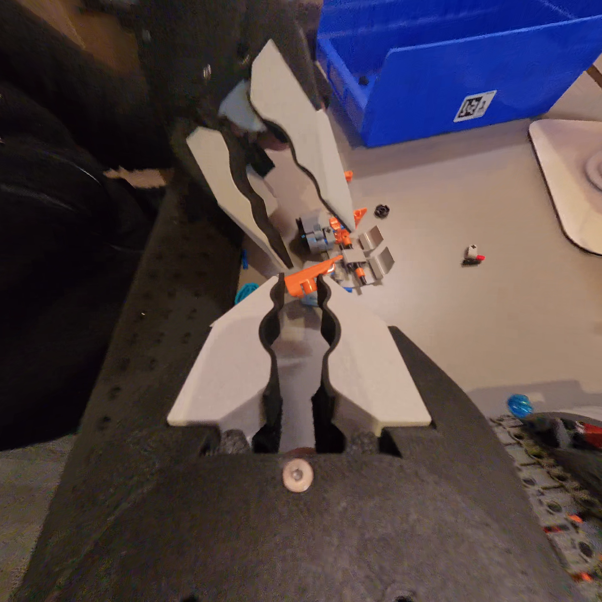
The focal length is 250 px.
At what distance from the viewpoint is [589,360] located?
0.684 ft

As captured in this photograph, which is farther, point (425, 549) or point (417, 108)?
point (417, 108)

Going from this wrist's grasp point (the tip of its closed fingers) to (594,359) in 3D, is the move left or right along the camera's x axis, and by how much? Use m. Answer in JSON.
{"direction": "right", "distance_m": 0.242}

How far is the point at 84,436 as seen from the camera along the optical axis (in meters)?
0.181

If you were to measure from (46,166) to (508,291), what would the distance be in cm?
41.8

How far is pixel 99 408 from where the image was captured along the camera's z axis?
18.9 cm

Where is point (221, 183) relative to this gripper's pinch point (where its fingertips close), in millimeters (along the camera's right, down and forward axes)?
(-52, -61, 11)

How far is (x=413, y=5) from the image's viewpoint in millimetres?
366

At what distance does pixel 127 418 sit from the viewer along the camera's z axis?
0.063 meters

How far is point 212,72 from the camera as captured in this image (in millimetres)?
138

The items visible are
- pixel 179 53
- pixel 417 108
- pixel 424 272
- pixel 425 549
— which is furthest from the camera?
pixel 417 108

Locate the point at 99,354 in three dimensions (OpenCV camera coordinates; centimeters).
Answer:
(-19.3, 5.1, 24.2)

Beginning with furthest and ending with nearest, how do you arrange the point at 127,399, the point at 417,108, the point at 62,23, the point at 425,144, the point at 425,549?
the point at 62,23, the point at 425,144, the point at 417,108, the point at 127,399, the point at 425,549

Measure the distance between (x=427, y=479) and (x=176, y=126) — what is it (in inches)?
8.26

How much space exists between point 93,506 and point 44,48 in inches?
15.22

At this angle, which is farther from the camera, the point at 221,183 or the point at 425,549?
the point at 221,183

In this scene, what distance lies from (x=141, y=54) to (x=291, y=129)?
10.1 cm

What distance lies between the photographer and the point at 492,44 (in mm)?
252

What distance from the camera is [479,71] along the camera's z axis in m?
0.277

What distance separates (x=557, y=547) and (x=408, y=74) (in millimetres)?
371

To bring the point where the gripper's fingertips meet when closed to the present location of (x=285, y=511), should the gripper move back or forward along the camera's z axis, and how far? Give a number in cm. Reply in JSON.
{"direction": "back", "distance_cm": 10.8}

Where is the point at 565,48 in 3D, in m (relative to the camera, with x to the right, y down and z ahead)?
(0.289, -0.276, 0.276)

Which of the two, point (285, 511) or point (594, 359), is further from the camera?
point (594, 359)

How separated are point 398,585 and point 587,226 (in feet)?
1.258

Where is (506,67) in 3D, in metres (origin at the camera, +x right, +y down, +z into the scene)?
(0.228, -0.259, 0.280)

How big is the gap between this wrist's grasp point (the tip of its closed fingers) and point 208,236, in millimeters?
150

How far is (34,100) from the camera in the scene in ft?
0.798
